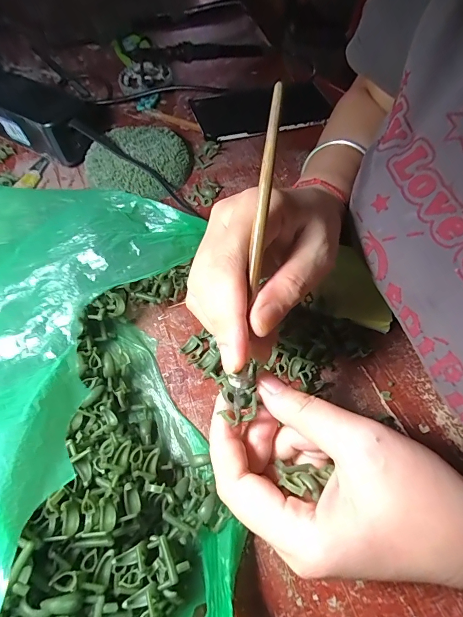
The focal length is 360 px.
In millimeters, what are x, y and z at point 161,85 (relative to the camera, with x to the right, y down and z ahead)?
(-91, -292, 473)

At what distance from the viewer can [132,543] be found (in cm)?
20.4

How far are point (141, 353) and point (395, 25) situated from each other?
29.0 centimetres

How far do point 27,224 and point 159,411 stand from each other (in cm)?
18.3

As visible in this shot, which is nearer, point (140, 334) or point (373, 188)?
point (373, 188)

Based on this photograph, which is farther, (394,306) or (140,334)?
(140,334)

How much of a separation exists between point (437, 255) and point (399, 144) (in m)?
0.066

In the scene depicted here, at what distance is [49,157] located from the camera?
39.0 centimetres

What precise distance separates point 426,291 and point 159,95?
417mm

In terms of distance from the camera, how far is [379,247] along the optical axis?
21.4 cm

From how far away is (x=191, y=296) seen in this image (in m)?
0.196

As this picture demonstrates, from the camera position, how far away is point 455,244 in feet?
0.602

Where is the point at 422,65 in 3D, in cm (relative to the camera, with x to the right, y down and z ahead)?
(9.9, -12.6, 18.7)

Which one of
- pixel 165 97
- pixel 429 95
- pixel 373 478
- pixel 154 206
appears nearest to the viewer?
pixel 373 478

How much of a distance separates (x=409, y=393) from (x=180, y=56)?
0.477m

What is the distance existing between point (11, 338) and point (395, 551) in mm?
224

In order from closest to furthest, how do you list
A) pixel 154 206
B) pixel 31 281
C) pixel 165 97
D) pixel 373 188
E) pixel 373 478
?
pixel 373 478 → pixel 373 188 → pixel 31 281 → pixel 154 206 → pixel 165 97

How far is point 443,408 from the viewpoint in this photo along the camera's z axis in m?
0.259

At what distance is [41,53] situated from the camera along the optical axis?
1.724 feet

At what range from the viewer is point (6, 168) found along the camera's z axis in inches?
15.58

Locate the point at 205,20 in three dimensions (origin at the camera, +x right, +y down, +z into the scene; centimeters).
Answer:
(-4.0, -43.6, 54.8)

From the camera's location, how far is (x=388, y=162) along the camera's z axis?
0.675 feet
